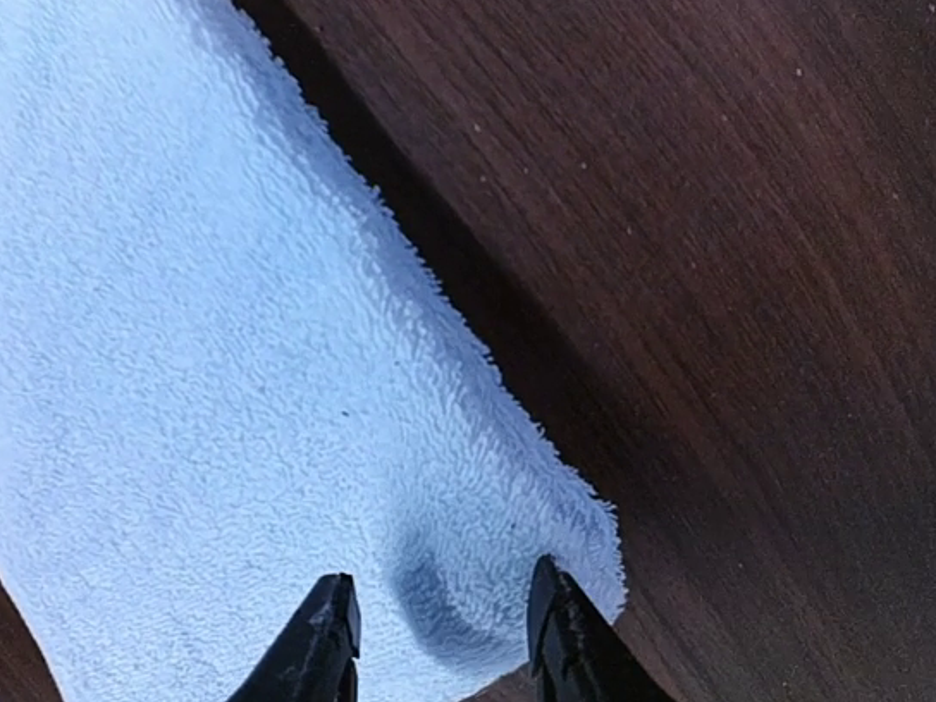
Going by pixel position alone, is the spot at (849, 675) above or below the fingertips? below
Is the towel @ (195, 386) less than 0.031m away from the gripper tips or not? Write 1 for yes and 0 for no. 0
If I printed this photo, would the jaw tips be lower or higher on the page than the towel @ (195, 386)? lower
